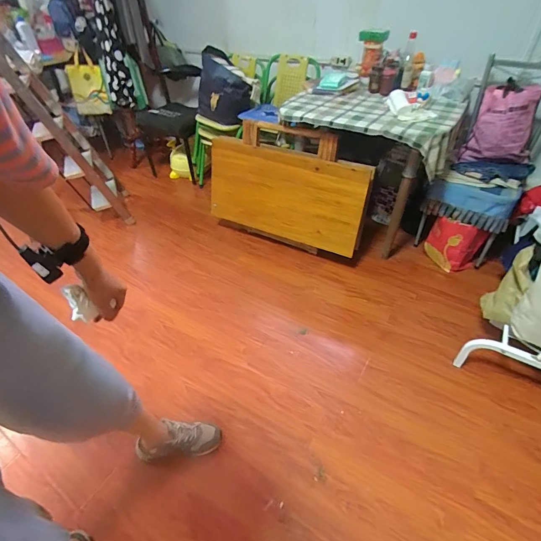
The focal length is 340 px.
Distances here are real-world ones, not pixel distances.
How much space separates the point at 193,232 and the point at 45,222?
1.432 metres

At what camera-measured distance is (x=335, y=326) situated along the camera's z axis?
4.706 ft

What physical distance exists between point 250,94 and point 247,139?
0.310m

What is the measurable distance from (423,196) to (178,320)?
1.253 m

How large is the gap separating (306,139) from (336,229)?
1.384ft

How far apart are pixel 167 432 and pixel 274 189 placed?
111.5 centimetres

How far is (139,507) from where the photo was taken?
3.240ft

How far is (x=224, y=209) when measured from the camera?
181.0 centimetres

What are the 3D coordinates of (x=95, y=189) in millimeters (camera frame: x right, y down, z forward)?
(-1002, -462, 1924)

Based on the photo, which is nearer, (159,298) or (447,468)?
(447,468)

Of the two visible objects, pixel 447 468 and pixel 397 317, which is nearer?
pixel 447 468

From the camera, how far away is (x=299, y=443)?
3.643 ft

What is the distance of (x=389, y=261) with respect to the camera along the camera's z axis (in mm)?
1668

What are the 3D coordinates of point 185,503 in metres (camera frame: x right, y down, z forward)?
(-0.251, 0.684, 0.989)

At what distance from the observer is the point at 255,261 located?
5.685 feet

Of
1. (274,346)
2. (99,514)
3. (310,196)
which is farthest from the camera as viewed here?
(310,196)

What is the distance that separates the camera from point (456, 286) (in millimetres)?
1518

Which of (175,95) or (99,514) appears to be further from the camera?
(175,95)

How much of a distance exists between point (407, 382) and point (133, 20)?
2.318 meters

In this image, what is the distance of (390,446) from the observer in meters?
1.075

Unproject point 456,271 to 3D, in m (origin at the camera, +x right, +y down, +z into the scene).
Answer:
(0.875, 0.005, 1.586)

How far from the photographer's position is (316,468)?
41.61 inches

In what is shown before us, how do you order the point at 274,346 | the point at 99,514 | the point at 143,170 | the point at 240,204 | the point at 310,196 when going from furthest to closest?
the point at 143,170, the point at 240,204, the point at 310,196, the point at 274,346, the point at 99,514
